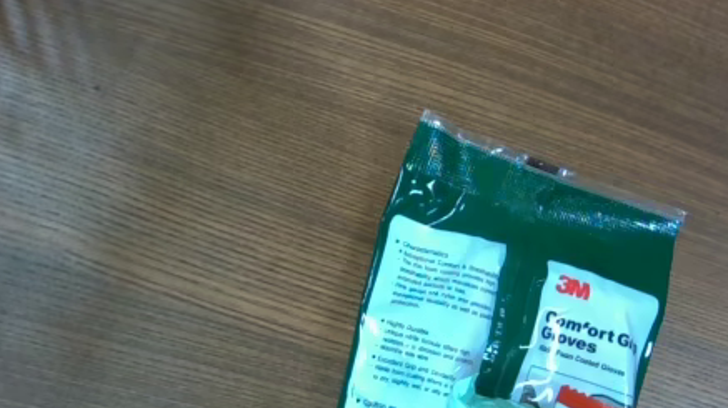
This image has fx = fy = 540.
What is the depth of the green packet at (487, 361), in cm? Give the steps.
Actual size ~ 12.7 cm
Edge pixels: (356, 331), (637, 397)
Size in pixels = sqrt((637 - 356)**2 + (397 - 331)**2) = 289 px
Distance from the camera = focal length * actual size / size in pixels = 540 * 12.7 / 289 = 23.7 cm
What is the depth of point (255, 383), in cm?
22.4
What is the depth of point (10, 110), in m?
0.22
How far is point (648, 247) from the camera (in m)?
0.25
